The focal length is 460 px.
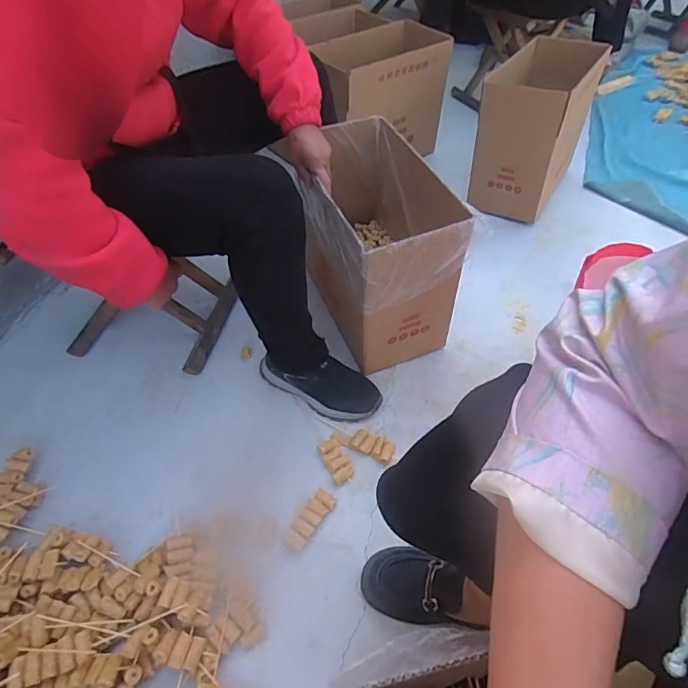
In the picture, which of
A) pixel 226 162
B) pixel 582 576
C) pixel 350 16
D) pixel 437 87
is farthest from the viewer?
pixel 350 16

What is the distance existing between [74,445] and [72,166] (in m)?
0.51

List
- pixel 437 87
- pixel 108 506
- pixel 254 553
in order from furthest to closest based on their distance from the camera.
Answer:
1. pixel 437 87
2. pixel 108 506
3. pixel 254 553

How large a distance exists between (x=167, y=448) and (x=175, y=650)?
1.113 feet

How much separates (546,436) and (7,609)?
0.72 metres

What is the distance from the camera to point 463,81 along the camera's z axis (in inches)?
75.17

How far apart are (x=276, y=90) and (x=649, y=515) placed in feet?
2.52

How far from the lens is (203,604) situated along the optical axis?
2.042ft

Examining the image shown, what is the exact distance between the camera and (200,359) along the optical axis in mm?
938

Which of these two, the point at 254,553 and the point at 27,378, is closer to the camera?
the point at 254,553

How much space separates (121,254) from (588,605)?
1.935 ft

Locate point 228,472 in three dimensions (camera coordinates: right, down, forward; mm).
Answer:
(-204, 227, 816)

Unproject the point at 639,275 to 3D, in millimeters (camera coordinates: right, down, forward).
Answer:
(168, -39, 262)

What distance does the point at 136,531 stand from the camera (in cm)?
74.8

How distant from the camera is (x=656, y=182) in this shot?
1.35 meters

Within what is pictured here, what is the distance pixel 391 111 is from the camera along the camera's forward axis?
4.220 ft

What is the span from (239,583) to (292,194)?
552 millimetres

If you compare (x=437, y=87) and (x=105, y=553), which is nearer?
(x=105, y=553)

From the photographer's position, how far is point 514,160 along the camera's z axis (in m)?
1.14

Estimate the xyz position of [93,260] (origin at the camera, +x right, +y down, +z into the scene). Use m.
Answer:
(-0.307, -0.102, 0.566)

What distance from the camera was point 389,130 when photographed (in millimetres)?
939

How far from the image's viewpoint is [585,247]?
1183mm

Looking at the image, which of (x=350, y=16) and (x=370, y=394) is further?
(x=350, y=16)
